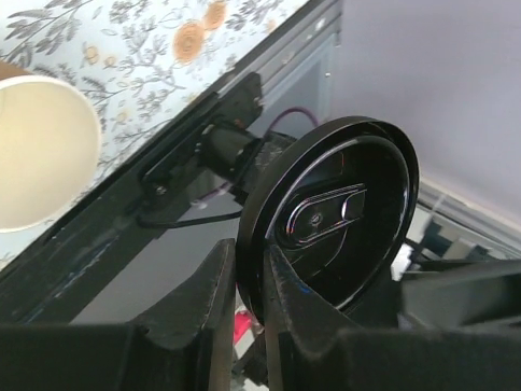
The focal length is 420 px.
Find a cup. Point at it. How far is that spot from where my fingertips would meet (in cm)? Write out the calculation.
Where the fingertips would meet: pixel (248, 249), depth ≈ 14.9 cm
Cup: pixel (8, 137), depth ≈ 27.4 cm
Ahead = object depth − fingertip depth = 27.4 − 14.9 = 12.5 cm
Right of the fingertips ≈ -15.8 cm
Down from the fingertips ≈ -5.8 cm
Total distance = √(ahead² + right² + down²) = √(12.5² + (-15.8)² + (-5.8)²) = 21.0 cm
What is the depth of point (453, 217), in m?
0.732
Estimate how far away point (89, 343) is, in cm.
3.2
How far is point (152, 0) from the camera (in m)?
0.343
